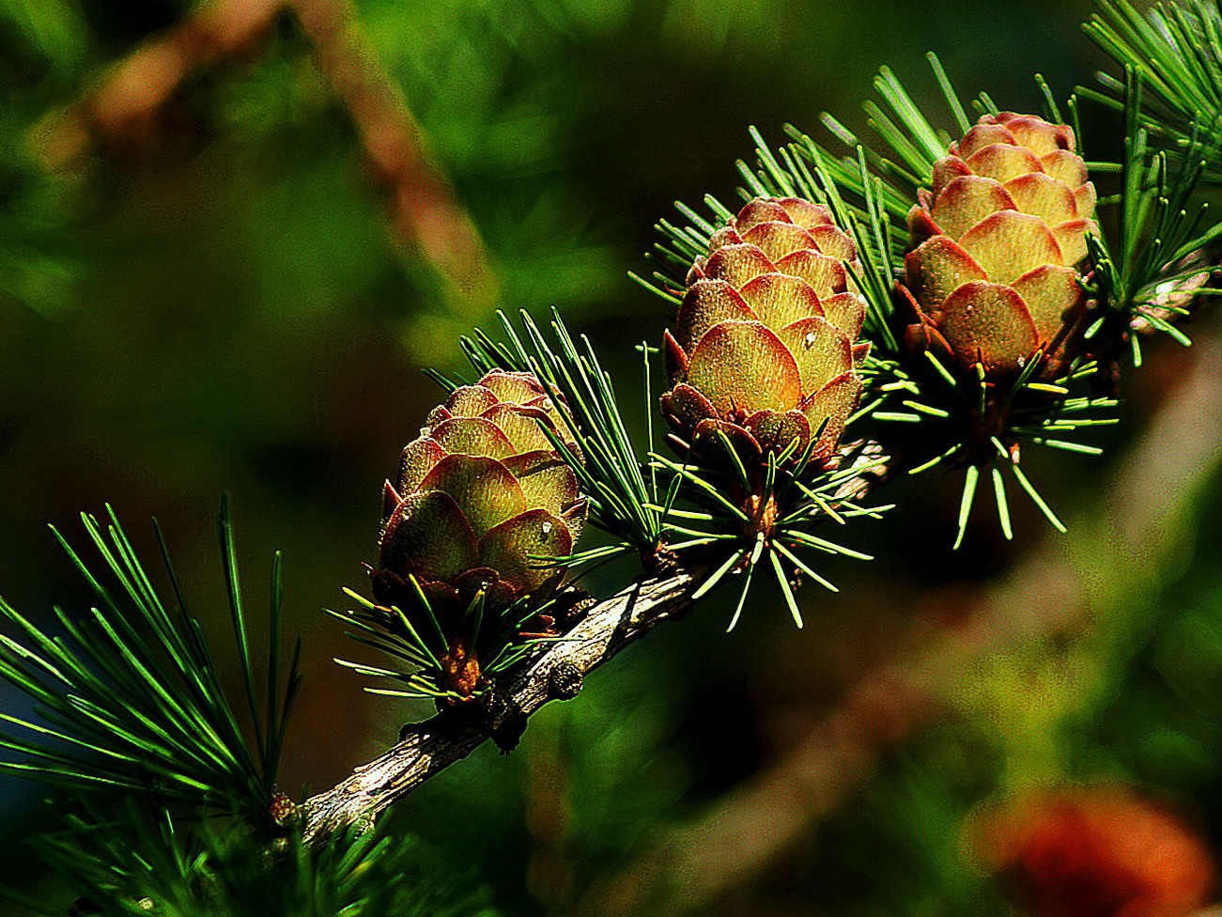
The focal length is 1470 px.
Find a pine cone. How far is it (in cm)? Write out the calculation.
Location: (769, 334)
Opposite edges: (748, 460), (793, 199)
Size in pixels = sqrt((793 - 748)^2 + (460 - 199)^2) = 265 px
Physical size ≈ 2.9 cm
Depth = focal length * physical size / size in pixels = 1470 * 2.9 / 265 = 16.1 cm
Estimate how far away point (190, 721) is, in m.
0.15
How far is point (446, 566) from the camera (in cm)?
15.4
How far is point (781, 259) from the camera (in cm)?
16.3
